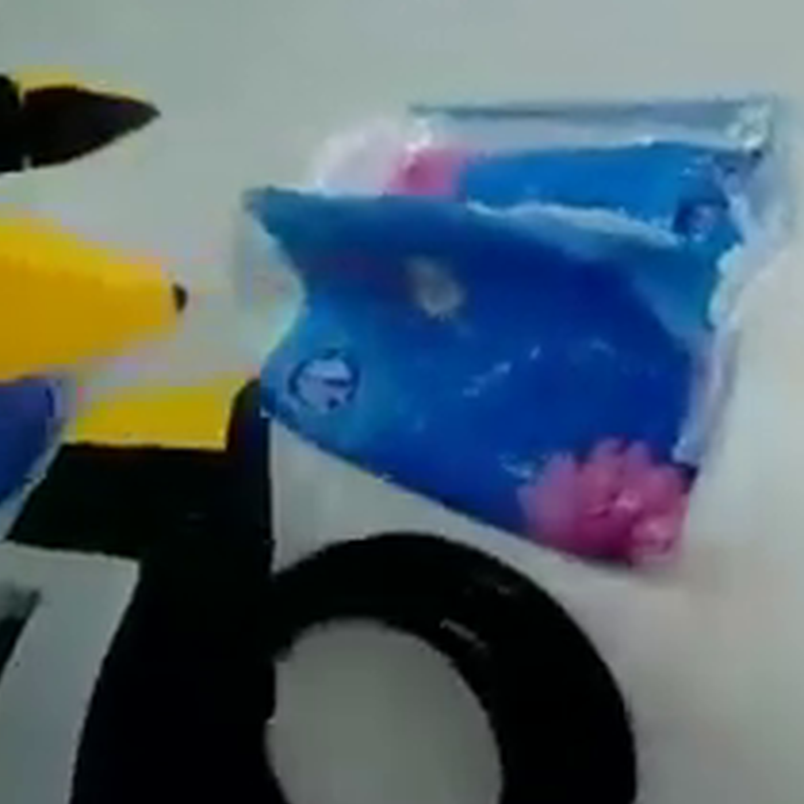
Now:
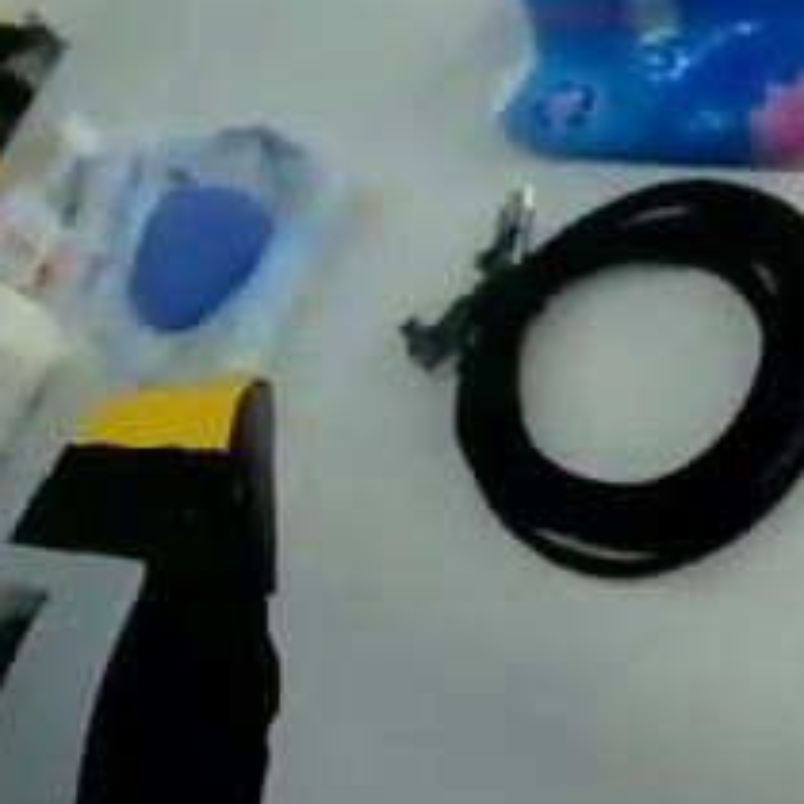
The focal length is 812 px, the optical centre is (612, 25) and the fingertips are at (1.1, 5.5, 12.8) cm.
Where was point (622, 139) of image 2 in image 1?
[385, 447]
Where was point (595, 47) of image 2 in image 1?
[367, 311]
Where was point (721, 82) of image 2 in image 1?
[503, 416]
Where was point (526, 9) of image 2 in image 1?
[285, 255]
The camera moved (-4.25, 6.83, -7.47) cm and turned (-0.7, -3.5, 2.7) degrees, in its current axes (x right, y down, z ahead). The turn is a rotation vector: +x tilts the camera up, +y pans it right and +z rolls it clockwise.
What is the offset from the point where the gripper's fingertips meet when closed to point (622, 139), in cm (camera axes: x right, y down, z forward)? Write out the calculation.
Match in image 1: (385, 447)
Lens distortion: too large to triangulate
Depth by eye ≈ 24.9 cm
Right of the camera = (x - centre x) · depth / focal length = (622 - 612) · 24.9 / 812 = 0.3 cm
Down from the camera = (y - centre y) · depth / focal length = (139 - 25) · 24.9 / 812 = 3.5 cm
Offset = (right, down, depth) - fingertips = (0.3, 3.5, 24.9) - (1.1, 5.5, 12.8) = (-0.8, -2.0, 12.1) cm
Is that point where the fingertips would close? no
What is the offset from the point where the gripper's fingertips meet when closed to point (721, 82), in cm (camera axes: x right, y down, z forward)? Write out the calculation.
Match in image 1: (503, 416)
Lens distortion: too large to triangulate
Depth by eye ≈ 23.9 cm
Right of the camera = (x - centre x) · depth / focal length = (721 - 612) · 23.9 / 812 = 3.2 cm
Down from the camera = (y - centre y) · depth / focal length = (82 - 25) · 23.9 / 812 = 1.7 cm
Offset = (right, down, depth) - fingertips = (3.2, 1.7, 23.9) - (1.1, 5.5, 12.8) = (2.1, -3.8, 11.1) cm
Is that point where the fingertips would close? no
